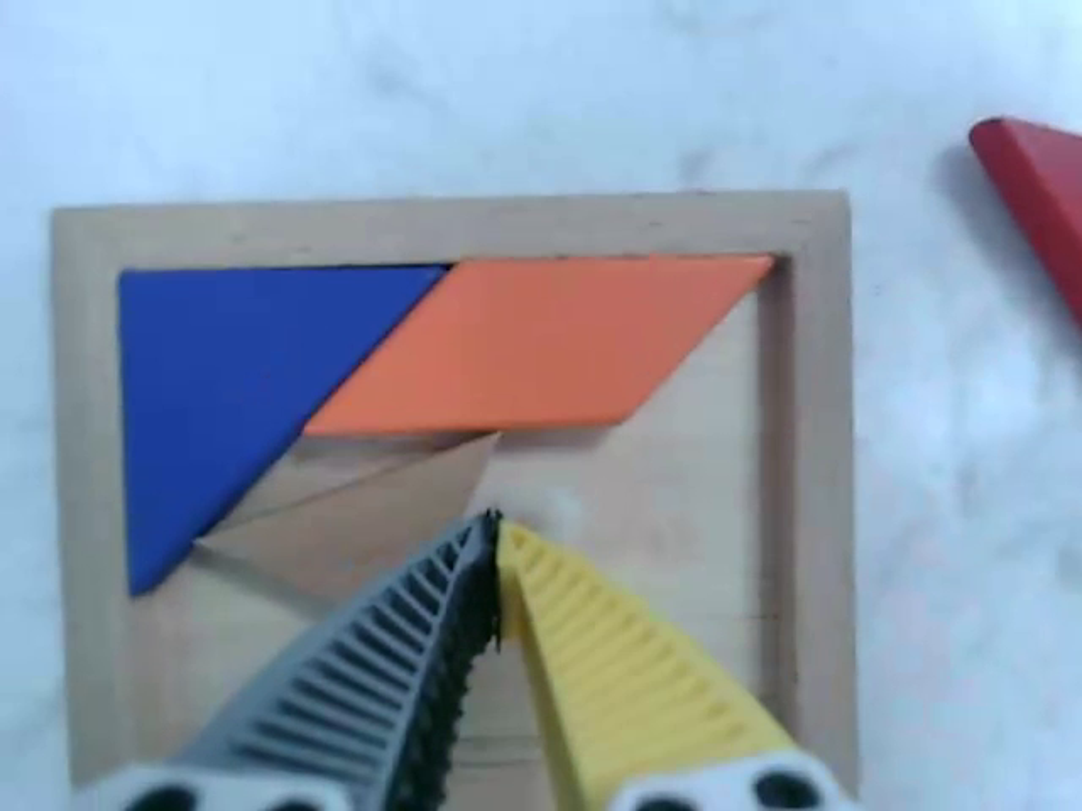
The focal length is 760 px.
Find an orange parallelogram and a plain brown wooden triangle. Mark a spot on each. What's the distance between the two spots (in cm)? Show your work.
Orange parallelogram: pixel (516, 342), depth ≈ 11.5 cm
Plain brown wooden triangle: pixel (325, 544), depth ≈ 11.9 cm
Offset across the image ≈ 4.3 cm
Depth offset = 11.9 - 11.5 = 0.4 cm
Straight-line distance = sqrt(offset across the image^2 + depth offset^2) = sqrt(4.3^2 + 0.4^2) = 4.3 cm
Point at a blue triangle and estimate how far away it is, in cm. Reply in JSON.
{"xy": [234, 355], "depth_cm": 11.3}
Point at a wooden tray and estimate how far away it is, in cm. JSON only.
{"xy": [712, 502], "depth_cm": 12.4}
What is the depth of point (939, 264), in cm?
12.8
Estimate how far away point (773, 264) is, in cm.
12.2
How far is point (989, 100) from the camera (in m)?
0.128
